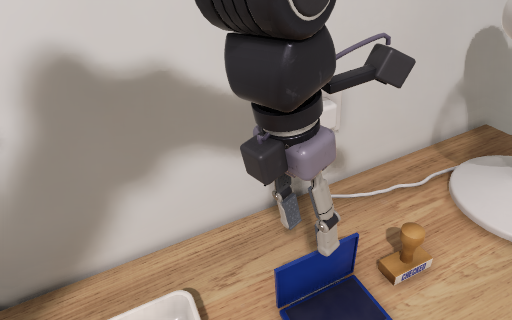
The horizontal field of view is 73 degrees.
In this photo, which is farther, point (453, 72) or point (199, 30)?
point (453, 72)

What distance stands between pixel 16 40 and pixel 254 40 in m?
0.267

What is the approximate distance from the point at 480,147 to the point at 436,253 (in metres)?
0.303

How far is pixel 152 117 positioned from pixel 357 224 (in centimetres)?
33.5

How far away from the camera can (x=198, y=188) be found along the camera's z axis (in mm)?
503

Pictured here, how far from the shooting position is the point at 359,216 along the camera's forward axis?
54.4 centimetres

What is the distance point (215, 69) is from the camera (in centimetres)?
42.4

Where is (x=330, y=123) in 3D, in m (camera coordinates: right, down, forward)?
(0.108, -0.053, 0.503)

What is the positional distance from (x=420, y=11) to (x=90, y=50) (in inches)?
17.86

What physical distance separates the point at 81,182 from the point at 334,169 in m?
0.394

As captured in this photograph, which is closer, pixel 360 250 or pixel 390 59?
pixel 390 59

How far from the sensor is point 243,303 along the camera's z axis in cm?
43.8

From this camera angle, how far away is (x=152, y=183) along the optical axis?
1.530ft

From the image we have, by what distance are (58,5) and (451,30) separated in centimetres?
55.5

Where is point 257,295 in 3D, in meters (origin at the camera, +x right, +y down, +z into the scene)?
(0.002, 0.173, 0.445)

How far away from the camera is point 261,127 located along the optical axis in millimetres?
223

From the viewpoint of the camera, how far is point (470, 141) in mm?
683

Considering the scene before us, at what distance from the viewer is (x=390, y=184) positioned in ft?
1.966

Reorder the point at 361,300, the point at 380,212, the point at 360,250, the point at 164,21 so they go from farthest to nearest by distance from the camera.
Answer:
the point at 380,212, the point at 360,250, the point at 361,300, the point at 164,21

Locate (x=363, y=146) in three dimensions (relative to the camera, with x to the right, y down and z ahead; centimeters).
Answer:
(18.8, -2.4, 61.0)

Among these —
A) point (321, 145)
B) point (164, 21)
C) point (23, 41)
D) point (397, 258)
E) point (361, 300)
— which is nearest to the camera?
point (321, 145)

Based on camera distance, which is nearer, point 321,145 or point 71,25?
point 321,145

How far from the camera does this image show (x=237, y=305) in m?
0.436
